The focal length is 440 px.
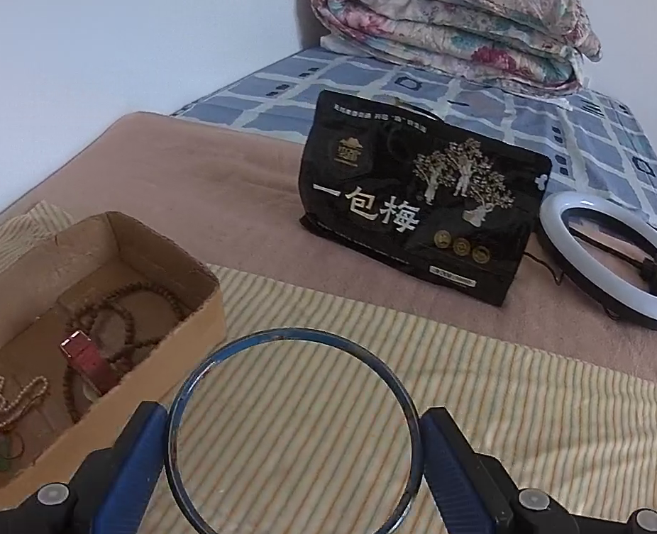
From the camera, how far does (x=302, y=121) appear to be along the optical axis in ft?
2.326

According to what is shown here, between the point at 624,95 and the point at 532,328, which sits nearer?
the point at 532,328

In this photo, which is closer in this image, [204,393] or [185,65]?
[204,393]

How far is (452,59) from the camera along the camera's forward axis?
997 millimetres

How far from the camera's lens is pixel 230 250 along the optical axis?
1.441 ft

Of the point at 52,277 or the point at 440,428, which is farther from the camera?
the point at 52,277

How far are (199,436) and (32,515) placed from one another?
244 millimetres

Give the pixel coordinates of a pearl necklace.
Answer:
(9,398)

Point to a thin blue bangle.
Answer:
(289, 332)

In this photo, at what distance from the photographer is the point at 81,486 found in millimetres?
70

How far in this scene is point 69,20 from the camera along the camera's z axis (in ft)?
1.549

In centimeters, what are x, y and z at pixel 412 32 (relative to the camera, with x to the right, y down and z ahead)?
(22.2, -59.2, 97.9)

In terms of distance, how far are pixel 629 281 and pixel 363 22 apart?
88.2 centimetres

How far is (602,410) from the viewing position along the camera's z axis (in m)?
0.315

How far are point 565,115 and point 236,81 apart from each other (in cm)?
79.6

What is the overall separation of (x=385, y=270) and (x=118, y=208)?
0.322 m

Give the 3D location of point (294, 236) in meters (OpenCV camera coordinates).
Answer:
(-0.036, -0.032, 0.462)

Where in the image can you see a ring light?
(619, 263)

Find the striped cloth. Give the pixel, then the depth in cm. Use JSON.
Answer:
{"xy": [534, 426], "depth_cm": 30.5}

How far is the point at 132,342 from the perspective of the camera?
331mm

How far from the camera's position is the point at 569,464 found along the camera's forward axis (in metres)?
0.279
